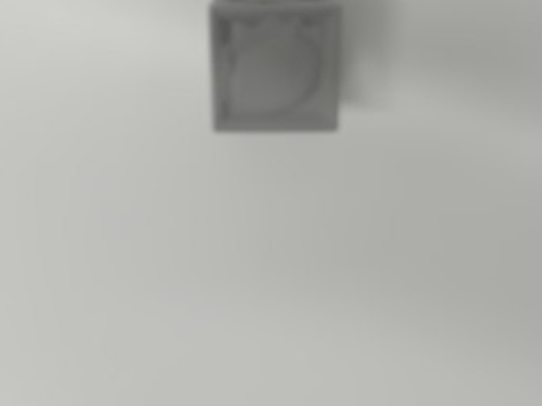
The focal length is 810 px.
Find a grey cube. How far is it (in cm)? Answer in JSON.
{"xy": [275, 39], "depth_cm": 33.3}
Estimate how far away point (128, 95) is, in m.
0.39
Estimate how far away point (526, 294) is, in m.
0.42
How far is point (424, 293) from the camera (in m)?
0.42
